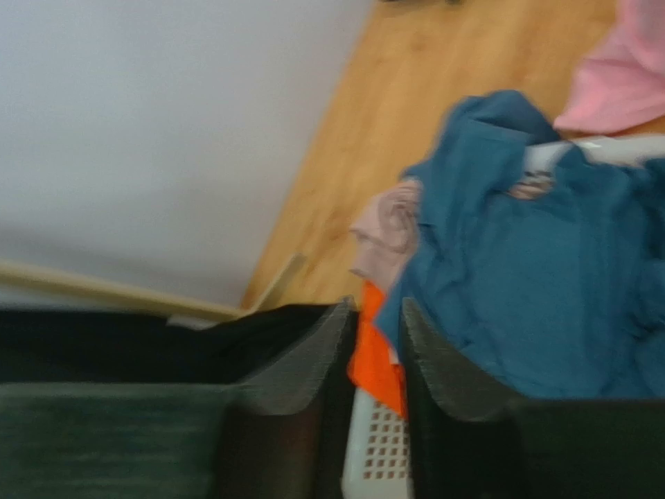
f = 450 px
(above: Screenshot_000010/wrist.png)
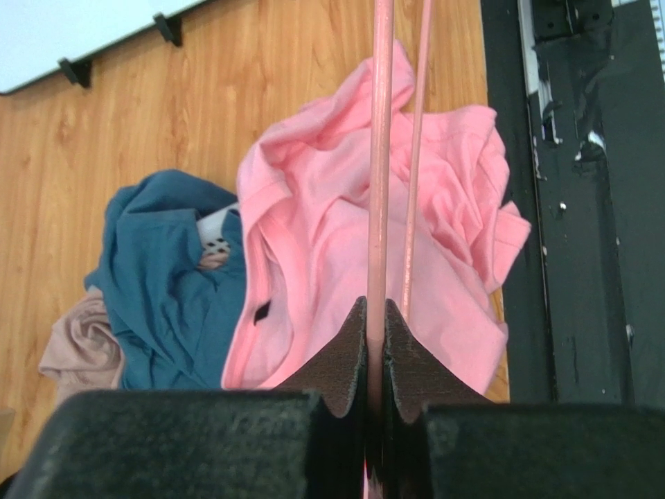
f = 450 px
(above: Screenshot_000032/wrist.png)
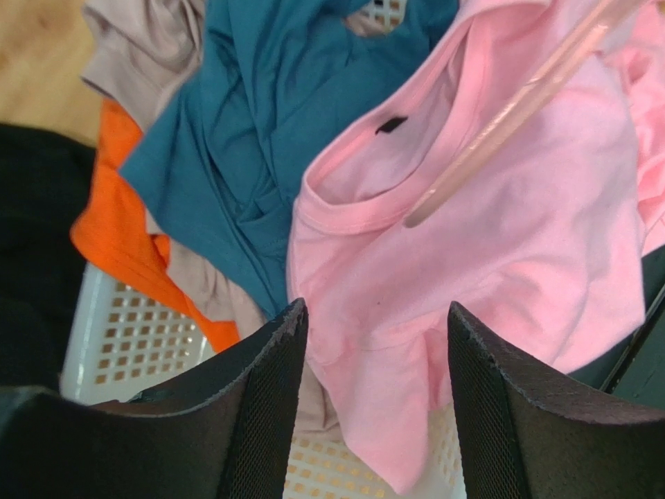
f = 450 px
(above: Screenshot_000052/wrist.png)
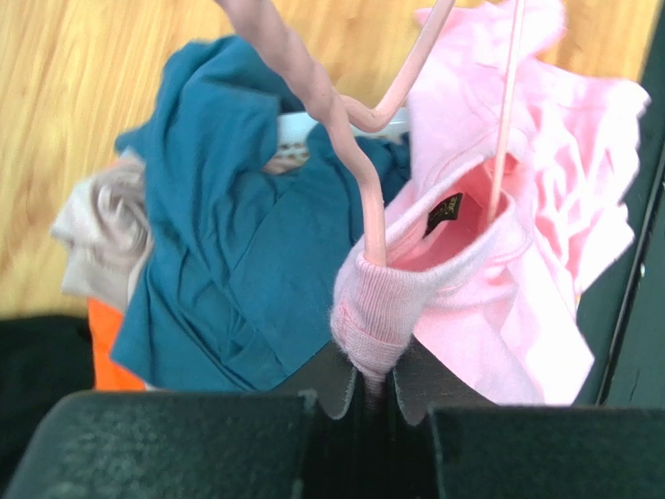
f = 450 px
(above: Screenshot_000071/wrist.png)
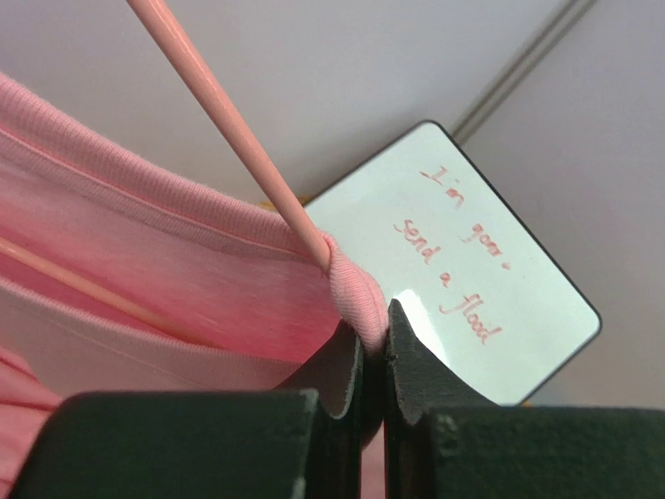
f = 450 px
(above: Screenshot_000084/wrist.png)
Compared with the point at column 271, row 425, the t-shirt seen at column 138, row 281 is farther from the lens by 5.6 in.
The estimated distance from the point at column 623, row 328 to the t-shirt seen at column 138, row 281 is 28.1 in.
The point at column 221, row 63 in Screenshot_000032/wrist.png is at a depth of 22.3 in.
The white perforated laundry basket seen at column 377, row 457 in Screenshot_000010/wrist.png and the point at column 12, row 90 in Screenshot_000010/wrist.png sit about 21.6 in from each other.
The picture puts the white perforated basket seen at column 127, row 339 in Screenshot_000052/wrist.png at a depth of 12.8 in.
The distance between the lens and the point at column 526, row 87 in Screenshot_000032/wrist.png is 16.8 in.
